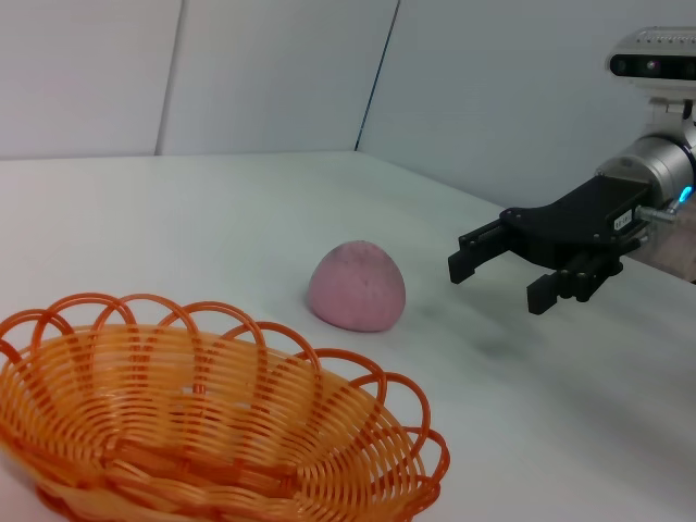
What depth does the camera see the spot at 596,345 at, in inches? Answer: 20.5 inches.
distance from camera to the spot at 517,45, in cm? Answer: 86.8 centimetres.
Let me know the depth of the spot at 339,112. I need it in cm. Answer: 91.6 centimetres.
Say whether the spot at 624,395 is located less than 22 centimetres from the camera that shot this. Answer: No.
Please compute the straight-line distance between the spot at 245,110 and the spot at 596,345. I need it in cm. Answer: 45.4 centimetres.
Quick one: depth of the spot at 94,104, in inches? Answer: 23.1 inches.
